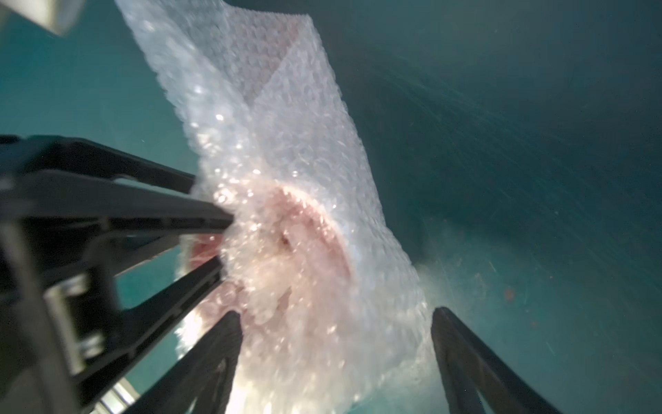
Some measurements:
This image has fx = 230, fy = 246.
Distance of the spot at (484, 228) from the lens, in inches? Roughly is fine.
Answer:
6in.
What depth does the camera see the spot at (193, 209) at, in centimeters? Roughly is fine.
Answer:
10cm.
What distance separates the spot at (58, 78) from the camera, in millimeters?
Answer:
281mm.
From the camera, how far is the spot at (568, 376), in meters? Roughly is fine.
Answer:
0.13m.
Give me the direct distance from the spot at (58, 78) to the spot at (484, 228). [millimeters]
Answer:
474mm.
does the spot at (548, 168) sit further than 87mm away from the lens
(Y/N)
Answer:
Y.
